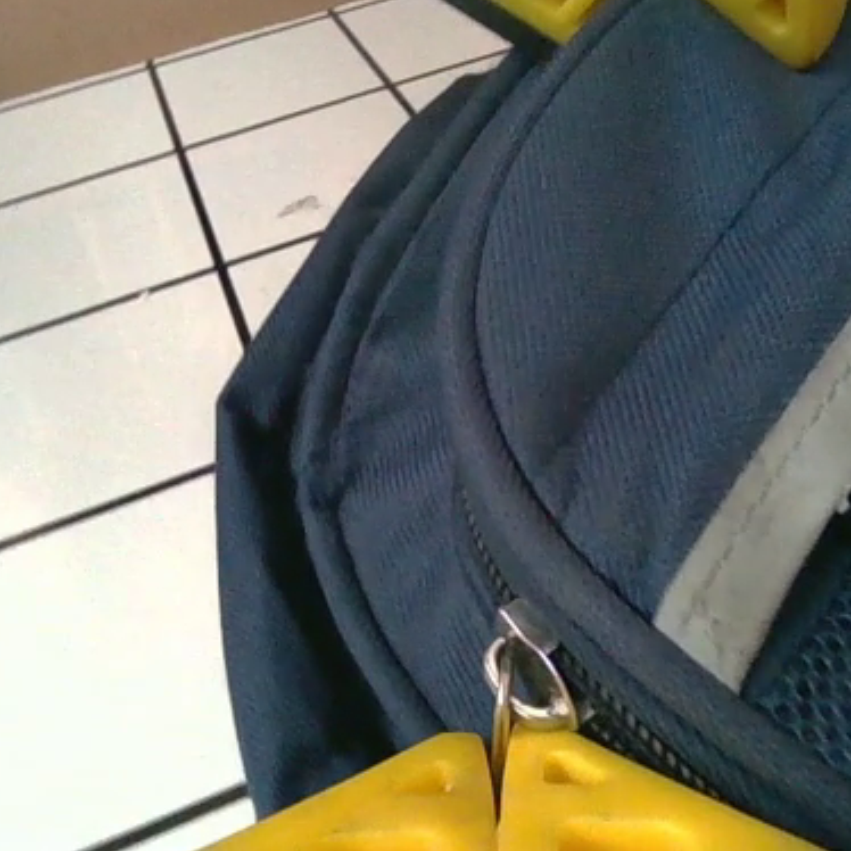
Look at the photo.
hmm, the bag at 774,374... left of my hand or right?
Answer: From what I can see, right.
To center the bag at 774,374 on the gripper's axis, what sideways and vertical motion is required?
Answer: You'd move 3.0 centimeters right and 3.7 centimeters up.
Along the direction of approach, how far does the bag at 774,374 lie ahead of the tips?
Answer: I'd say 2.1 centimeters.
